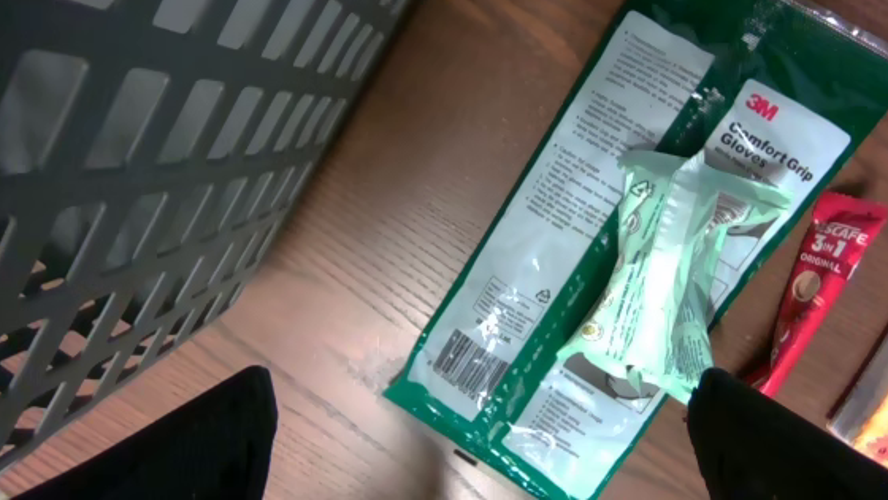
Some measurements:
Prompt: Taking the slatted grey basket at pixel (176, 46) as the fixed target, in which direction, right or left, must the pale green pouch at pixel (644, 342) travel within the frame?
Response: Left.

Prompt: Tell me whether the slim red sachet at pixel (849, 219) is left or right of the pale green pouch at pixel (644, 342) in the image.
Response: Right.

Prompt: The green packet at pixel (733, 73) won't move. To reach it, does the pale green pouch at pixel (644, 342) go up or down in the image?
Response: Up.

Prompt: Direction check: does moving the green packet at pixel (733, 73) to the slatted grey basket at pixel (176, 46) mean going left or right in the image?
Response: Left.

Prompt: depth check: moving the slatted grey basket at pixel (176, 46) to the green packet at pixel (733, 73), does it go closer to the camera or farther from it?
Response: Farther.

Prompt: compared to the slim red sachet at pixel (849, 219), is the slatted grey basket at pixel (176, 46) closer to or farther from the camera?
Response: Closer.

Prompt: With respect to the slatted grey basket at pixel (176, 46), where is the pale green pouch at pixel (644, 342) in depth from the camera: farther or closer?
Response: Farther.

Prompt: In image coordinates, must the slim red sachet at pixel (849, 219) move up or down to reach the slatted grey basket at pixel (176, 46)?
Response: Up.

